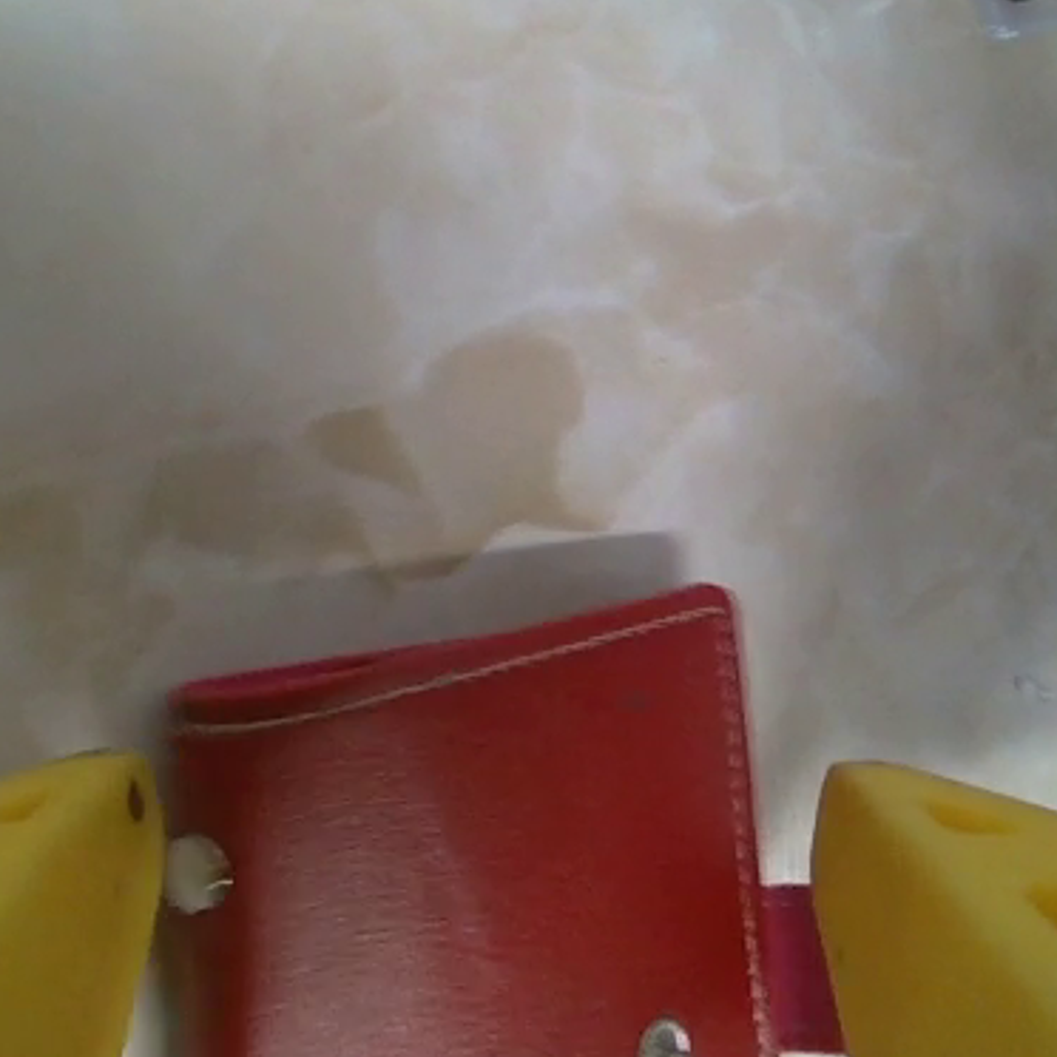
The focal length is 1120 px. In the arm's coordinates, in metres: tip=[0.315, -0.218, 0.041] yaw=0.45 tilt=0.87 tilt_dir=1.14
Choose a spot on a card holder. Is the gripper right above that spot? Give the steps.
Card holder: at (473, 853)
Going straight down, the gripper lands at: (373, 773)
Gap right in the image ≈ 0.011 m
Gap up in the image ≈ -0.010 m
Image right, in the arm's axes = (cos(yaw), sin(yaw)) = (cos(0.45), sin(0.45)) = (0.900, 0.435)
Image up, in the arm's axes = (-sin(yaw), cos(yaw)) = (-0.435, 0.900)
Move = gap right × image right + gap up × image up = 0.011 × (0.900, 0.435) + (-0.010) × (-0.435, 0.900) = (0.014, -0.004) m
New position = tip + move = (0.315, -0.218) + (0.014, -0.004) = (0.329, -0.222) m
Length of the move = √(0.014² + (-0.004)²) = 0.015 m
Lined up (within 0.02 m)? 0.015 < 0.02, so yes
